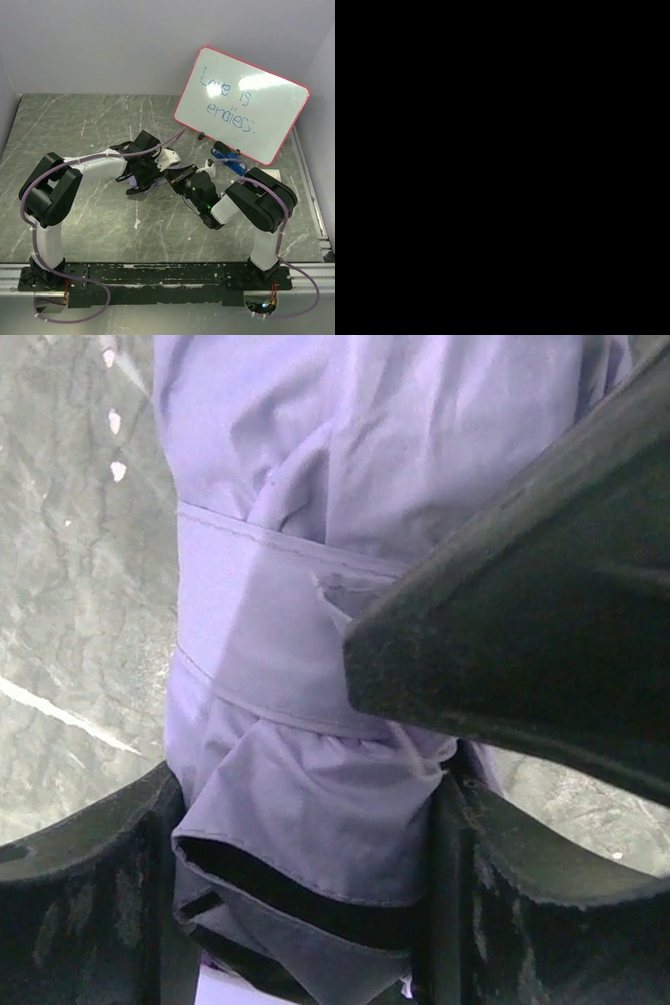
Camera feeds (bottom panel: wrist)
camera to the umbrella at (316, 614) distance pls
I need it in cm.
8.9cm
